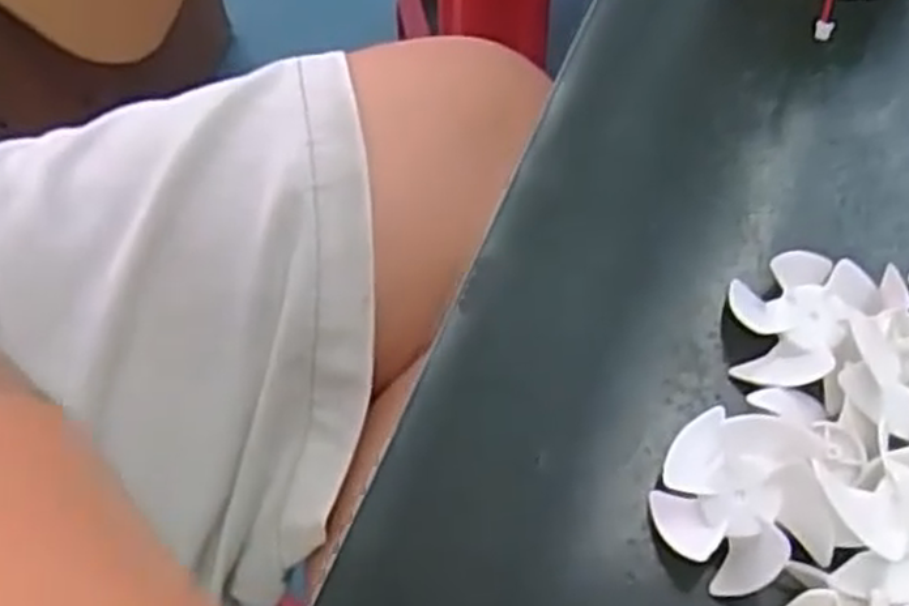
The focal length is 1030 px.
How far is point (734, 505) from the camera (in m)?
0.23
